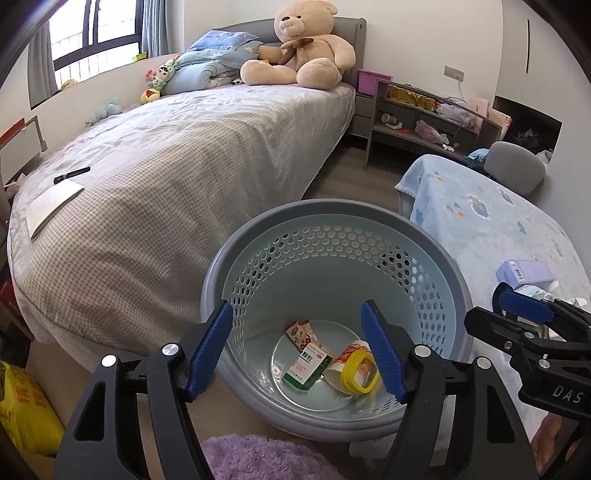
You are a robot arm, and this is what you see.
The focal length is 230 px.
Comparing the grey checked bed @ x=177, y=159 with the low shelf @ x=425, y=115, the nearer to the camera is the grey checked bed.
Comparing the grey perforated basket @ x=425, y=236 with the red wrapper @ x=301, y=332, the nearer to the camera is the grey perforated basket.
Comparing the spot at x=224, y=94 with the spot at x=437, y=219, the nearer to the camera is the spot at x=437, y=219.
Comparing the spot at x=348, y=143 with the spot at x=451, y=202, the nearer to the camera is the spot at x=451, y=202.
